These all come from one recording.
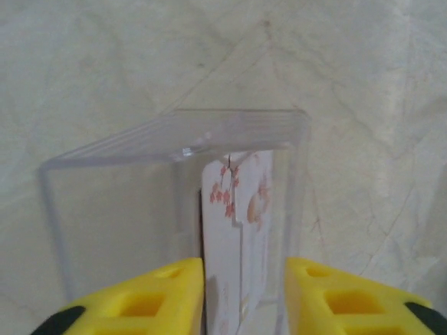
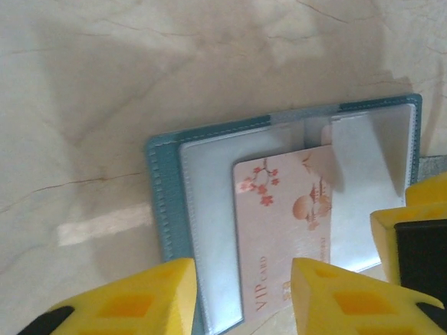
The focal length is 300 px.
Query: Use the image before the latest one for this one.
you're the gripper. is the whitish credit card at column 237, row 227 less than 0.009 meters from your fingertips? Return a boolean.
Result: false
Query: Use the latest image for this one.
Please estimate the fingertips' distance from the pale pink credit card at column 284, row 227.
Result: Around 0.057 meters to the pale pink credit card at column 284, row 227.
